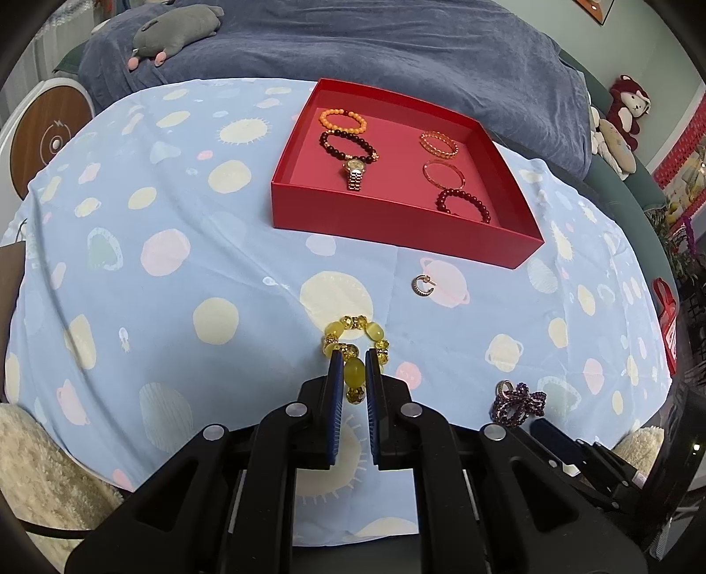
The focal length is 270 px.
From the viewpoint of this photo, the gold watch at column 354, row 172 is 24.4 cm away.
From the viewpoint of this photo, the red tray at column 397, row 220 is 19.8 cm away.
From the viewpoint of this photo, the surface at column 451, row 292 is 21.6 cm away.
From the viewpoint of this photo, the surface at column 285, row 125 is 28.9 cm away.
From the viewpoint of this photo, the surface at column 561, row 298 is 24.5 cm away.
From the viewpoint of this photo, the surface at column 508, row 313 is 21.9 cm away.
